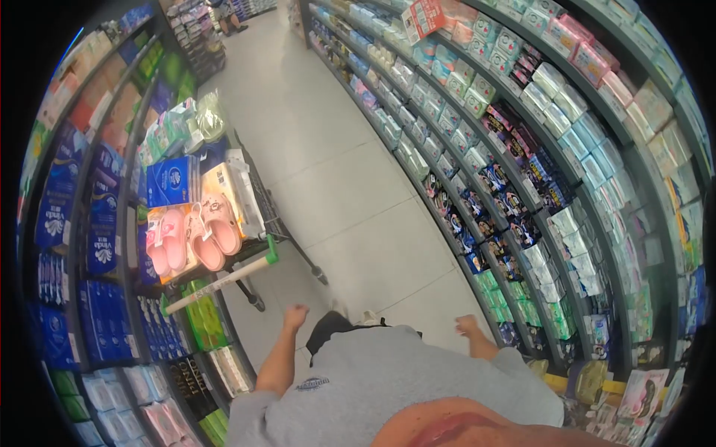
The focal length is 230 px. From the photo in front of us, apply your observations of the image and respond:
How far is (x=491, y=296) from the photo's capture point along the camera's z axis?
122.0cm

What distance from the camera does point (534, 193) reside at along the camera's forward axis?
685mm

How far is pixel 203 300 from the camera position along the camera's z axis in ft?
3.839

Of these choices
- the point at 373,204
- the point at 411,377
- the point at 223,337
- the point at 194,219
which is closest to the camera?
the point at 411,377

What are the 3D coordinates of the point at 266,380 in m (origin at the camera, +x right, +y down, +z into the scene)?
(-0.203, 0.292, 0.358)

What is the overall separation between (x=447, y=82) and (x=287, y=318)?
1102mm

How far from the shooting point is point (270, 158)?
196.4 centimetres

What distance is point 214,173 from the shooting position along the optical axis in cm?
63.2

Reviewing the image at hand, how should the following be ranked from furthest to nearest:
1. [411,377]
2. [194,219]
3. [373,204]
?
[373,204], [194,219], [411,377]

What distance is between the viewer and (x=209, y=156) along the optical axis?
668 mm

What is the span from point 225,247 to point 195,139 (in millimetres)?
428

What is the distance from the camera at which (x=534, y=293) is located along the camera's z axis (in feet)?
2.859

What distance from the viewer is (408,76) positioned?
1.049m

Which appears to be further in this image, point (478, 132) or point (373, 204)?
point (373, 204)

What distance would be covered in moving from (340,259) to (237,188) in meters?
0.966

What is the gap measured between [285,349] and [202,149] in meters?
0.731

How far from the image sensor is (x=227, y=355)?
113.5cm

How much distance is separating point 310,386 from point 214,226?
22.30 inches

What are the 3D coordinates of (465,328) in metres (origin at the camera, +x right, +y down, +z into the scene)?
(0.302, 0.295, 0.633)

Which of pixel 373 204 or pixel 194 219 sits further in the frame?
pixel 373 204

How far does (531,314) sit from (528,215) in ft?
1.733

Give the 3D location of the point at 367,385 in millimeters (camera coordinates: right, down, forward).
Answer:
(-2, 191, 247)

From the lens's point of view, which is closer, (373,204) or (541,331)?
(541,331)
